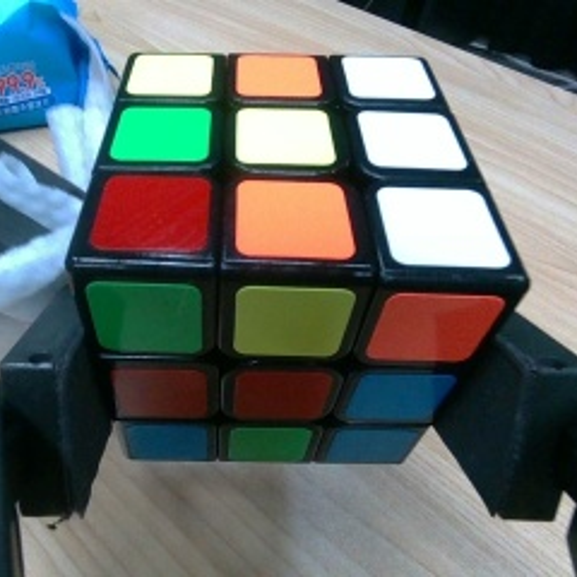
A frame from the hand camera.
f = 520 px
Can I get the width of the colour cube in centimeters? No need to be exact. 6 centimetres
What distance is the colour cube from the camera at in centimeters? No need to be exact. 6 centimetres
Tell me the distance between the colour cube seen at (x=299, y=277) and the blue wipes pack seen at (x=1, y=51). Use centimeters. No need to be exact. 23 centimetres
